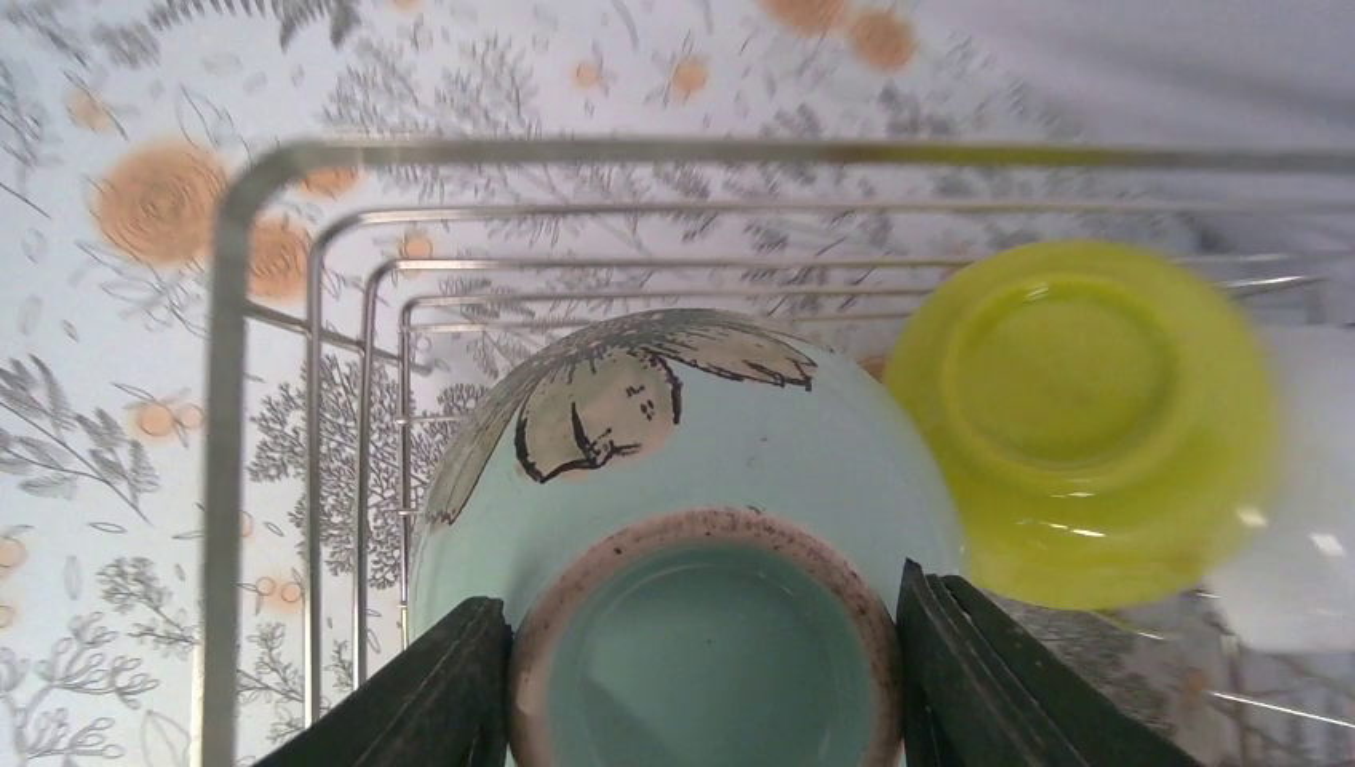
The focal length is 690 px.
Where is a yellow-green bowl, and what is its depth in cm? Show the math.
Pixel: (1079, 376)
Edge pixels: (1020, 247), (1174, 592)
Size in the image = √((1174 - 1020)² + (592 - 247)²) = 378 px
Physical size ≈ 10.3 cm
Distance = focal length × physical size / size in the image = 690 × 10.3 / 378 = 18.8 cm
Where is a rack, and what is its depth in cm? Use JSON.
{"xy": [365, 152], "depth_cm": 25.9}
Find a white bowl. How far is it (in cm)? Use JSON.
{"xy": [1282, 587], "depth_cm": 19.8}
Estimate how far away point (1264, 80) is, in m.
0.24
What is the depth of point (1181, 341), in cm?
17.0
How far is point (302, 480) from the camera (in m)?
0.24
